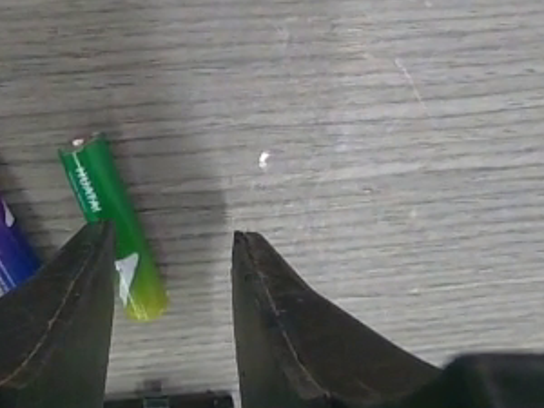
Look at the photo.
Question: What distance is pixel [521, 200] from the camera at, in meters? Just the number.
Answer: 0.179

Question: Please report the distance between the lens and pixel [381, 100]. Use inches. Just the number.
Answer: 6.4

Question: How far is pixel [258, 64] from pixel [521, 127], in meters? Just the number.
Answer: 0.065

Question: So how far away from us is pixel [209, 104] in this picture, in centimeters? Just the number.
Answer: 15.4

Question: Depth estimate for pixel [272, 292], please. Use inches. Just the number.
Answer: 4.2

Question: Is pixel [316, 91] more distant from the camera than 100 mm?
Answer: Yes.

